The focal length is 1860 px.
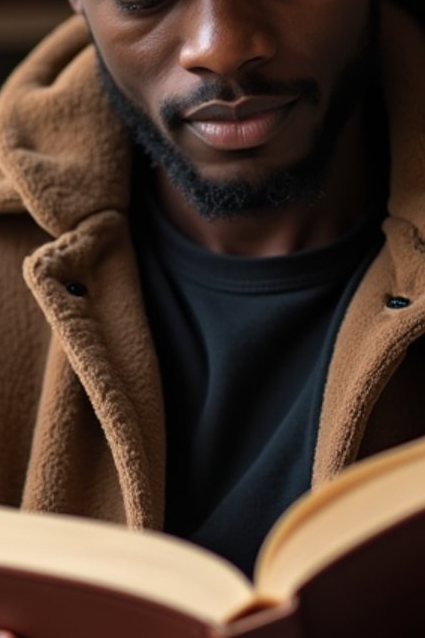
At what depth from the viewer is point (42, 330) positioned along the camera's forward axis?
1.29 meters

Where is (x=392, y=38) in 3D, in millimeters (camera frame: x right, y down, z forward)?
(132, -205, 1353)

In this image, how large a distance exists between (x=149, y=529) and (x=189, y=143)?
0.25 meters

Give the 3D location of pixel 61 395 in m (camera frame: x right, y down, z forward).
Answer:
(-0.10, 0.05, 1.24)

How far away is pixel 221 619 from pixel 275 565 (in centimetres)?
4

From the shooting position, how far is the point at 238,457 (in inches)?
49.2

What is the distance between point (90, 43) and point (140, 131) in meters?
0.17

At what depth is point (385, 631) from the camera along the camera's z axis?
897mm

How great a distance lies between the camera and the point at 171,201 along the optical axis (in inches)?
52.6

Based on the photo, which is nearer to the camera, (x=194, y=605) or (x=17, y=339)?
(x=194, y=605)

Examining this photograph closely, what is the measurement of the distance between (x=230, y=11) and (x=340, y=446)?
0.28 metres

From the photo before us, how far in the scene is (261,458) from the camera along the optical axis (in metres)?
1.23

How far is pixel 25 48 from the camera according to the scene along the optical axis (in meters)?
2.98

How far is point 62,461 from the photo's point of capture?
123cm

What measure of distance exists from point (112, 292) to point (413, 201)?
0.70ft

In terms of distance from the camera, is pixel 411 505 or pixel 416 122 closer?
pixel 411 505

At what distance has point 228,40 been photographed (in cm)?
114

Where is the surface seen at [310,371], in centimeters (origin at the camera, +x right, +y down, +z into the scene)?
(7, 4, 125)

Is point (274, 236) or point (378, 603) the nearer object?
point (378, 603)

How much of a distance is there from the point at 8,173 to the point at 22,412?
0.17 metres

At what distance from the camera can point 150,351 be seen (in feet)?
4.09
